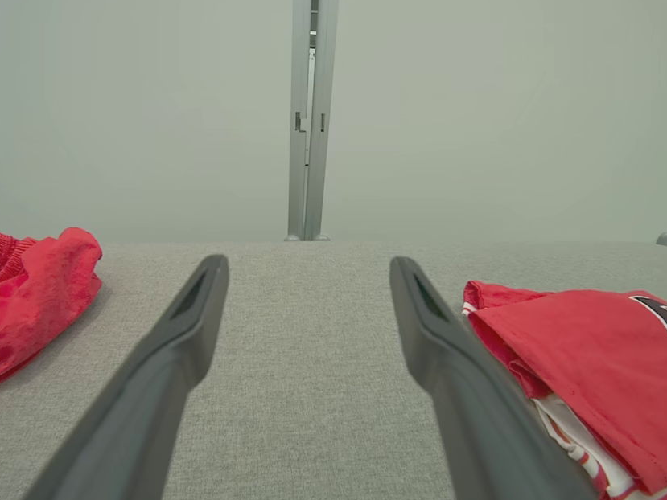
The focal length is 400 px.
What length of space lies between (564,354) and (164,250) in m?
0.431

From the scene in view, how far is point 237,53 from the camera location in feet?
2.283

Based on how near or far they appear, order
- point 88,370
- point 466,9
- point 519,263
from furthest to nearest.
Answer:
point 466,9 > point 519,263 > point 88,370

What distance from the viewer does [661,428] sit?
0.251 meters

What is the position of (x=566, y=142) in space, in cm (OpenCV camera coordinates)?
(52.1, -24.2, 91.6)

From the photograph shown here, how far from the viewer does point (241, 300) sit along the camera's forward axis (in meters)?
0.380

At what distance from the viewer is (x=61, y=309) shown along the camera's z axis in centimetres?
29.9

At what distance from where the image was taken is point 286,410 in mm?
272

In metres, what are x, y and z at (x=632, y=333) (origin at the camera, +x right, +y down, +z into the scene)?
(0.237, 0.066, 0.327)

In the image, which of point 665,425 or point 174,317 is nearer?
point 174,317

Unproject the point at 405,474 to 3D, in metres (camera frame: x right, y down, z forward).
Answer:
(0.043, 0.137, 0.242)

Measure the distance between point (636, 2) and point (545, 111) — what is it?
0.859 ft

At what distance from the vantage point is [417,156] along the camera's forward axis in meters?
0.856

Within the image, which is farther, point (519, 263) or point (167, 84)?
point (167, 84)

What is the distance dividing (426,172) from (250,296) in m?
0.605

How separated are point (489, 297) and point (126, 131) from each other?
68.8 cm

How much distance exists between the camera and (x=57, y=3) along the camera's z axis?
0.595 meters

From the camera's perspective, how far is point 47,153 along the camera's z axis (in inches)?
27.14

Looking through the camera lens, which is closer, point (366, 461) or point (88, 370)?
point (366, 461)

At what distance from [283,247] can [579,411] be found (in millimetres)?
355

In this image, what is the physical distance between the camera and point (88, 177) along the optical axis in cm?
72.5

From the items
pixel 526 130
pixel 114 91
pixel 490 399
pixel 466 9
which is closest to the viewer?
pixel 490 399

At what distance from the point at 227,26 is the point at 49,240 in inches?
20.85
